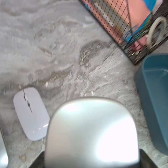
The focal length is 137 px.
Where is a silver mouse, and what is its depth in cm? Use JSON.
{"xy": [90, 134], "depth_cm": 7.5}
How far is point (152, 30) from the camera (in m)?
0.388
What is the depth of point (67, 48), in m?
0.392
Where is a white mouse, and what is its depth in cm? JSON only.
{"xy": [30, 113], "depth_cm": 29.1}
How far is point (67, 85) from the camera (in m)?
0.351
